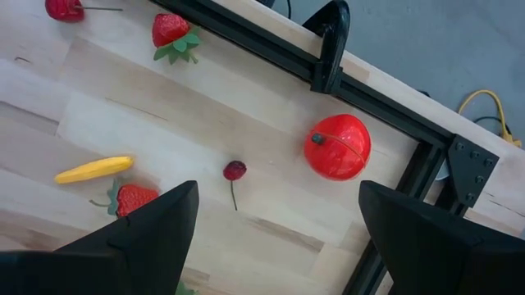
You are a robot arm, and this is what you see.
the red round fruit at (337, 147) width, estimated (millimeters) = 58
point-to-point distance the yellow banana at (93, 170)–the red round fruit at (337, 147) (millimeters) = 210
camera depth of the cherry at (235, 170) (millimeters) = 242
